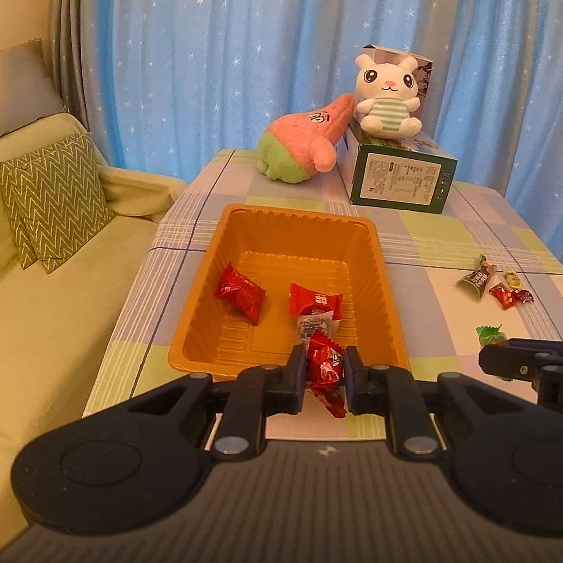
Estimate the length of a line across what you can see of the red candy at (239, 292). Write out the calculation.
True size ≈ 5.9 cm
Endpoints: (220, 277), (260, 308)
Size in the image = √((260 - 220)² + (308 - 277)²) = 51 px
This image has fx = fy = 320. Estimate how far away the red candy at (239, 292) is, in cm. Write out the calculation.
Distance from the camera = focal length · true size / size in the image = 320 · 5.9 / 51 = 37.0 cm
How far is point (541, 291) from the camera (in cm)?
50.7
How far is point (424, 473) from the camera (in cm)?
5.1
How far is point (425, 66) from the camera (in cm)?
57.1
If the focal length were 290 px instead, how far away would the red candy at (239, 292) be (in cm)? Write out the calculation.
Distance from the camera = focal length · true size / size in the image = 290 · 5.9 / 51 = 33.5 cm
